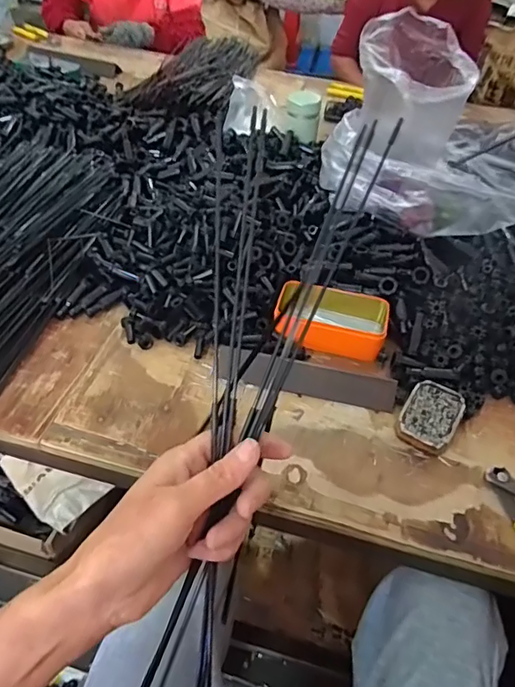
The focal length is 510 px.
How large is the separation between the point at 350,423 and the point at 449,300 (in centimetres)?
22.8

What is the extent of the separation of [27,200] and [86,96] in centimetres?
39.8

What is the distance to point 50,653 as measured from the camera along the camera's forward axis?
285 mm

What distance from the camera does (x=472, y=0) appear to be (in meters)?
1.274

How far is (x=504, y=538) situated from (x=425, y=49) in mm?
602

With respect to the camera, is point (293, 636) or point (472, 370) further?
point (293, 636)

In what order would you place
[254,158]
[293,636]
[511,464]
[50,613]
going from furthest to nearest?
[293,636], [254,158], [511,464], [50,613]

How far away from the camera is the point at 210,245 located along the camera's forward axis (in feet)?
2.296

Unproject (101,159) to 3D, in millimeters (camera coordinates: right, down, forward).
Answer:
(-259, -306, 859)

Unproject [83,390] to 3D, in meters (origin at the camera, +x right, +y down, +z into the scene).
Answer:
(-0.206, 0.056, 0.607)

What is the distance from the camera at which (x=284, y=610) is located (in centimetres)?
111.2

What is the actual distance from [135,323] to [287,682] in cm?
83.0

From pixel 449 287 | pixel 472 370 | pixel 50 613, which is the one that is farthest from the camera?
pixel 449 287

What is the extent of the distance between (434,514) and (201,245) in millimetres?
439

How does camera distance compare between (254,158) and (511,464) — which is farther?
(254,158)

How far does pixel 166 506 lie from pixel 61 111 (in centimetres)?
93.0

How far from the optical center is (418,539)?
0.505 meters

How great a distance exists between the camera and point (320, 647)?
1.038 m

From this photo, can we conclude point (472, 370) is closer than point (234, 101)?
Yes

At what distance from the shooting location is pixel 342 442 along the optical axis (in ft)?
1.882

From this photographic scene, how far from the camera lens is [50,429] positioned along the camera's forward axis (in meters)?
0.570

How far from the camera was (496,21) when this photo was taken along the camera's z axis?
5.760ft

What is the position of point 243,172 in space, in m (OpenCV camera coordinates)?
(-0.022, -0.283, 0.854)
